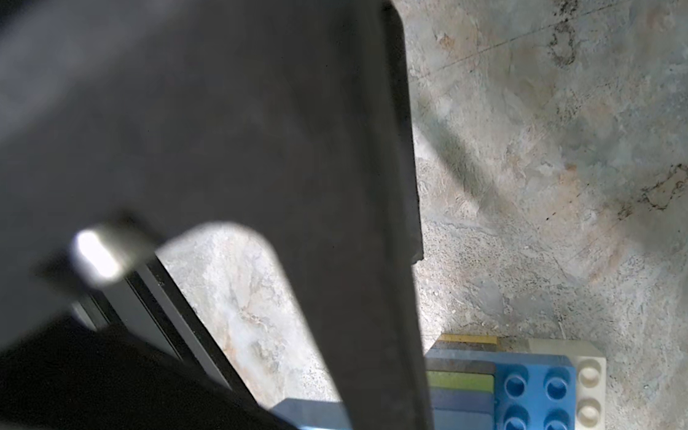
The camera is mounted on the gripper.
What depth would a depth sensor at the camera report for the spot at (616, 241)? About 19 cm
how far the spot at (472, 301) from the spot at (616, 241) About 8 cm
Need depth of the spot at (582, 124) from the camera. About 20 cm
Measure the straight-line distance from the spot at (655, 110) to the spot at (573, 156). About 4 cm
